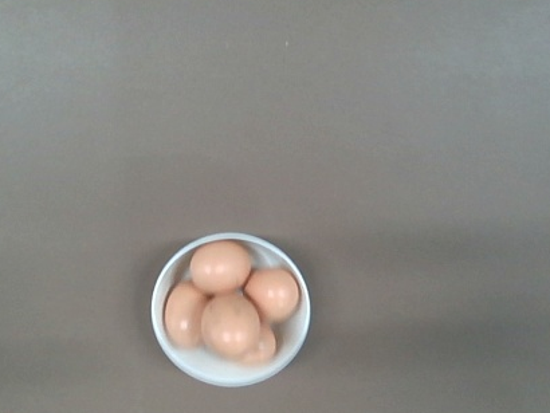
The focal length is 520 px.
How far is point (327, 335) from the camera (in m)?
0.445
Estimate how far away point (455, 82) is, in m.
0.387
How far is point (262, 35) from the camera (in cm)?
38.0
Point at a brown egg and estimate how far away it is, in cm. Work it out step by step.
Position in the image: (219, 263)
Opposite edges: (191, 266), (250, 266)
Apparent size = 250 - 191 = 59 px
True size: about 4.4 cm
Distance from the camera = focal length * true size / apparent size = 520 * 4.4 / 59 = 38.8 cm
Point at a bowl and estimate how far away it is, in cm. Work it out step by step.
Position in the image: (201, 364)
Opposite edges: (152, 309), (309, 309)
Apparent size = 309 - 152 = 157 px
True size: about 12.0 cm
Distance from the camera = focal length * true size / apparent size = 520 * 12.0 / 157 = 39.7 cm
